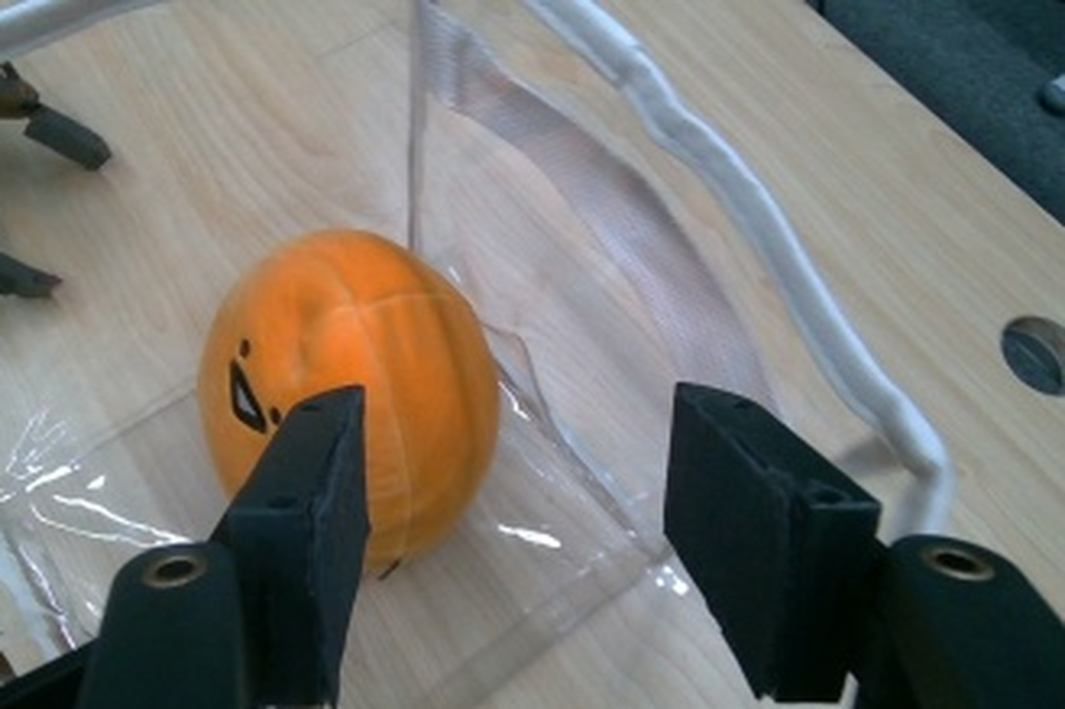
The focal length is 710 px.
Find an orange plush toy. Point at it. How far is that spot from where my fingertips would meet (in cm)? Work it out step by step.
Where the fingertips would meet: pixel (514, 429), depth ≈ 11.2 cm
Orange plush toy: pixel (341, 315), depth ≈ 21.9 cm
Forward = object depth - fingertip depth = 21.9 - 11.2 = 10.7 cm
Right of the fingertips ≈ -4.5 cm
Down from the fingertips ≈ -2.9 cm
Distance = √(forward² + right² + down²) = √(10.7² + (-4.5)² + (-2.9)²) = 12.0 cm
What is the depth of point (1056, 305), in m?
0.399
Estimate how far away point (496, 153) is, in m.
0.413
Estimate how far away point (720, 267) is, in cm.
39.4
